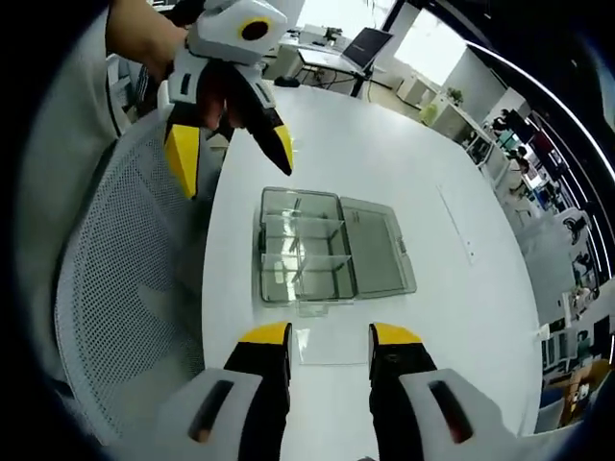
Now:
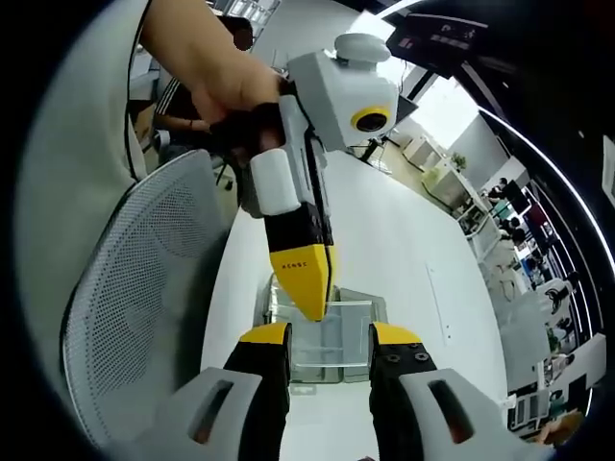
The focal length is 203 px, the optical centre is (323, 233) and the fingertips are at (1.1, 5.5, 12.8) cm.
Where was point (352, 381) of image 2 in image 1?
[367, 297]
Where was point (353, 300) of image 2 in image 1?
[358, 210]
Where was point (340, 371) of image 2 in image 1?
[354, 285]
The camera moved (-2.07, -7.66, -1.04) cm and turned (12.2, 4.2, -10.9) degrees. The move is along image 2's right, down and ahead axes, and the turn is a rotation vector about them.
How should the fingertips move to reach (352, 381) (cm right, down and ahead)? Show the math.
In image 1: (367, 297)
Lens distortion: too large to triangulate
Depth ≈ 24.4 cm
Right of the camera ≈ 4.3 cm
Down from the camera ≈ 22.4 cm
Offset = (right, down, depth) − fingertips = (4.3, 22.4, 24.4) − (1.1, 5.5, 12.8) = (3.2, 16.9, 11.6) cm
Would the fingertips close on that exact spot? no
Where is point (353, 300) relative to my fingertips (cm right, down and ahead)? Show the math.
In image 1: (358, 210)
Lens distortion: too large to triangulate
Depth ≈ 35.1 cm
Right of the camera ≈ 5.4 cm
Down from the camera ≈ 12.1 cm
Offset = (right, down, depth) − fingertips = (5.4, 12.1, 35.1) − (1.1, 5.5, 12.8) = (4.3, 6.6, 22.3) cm
Would the fingertips close on that exact spot? no
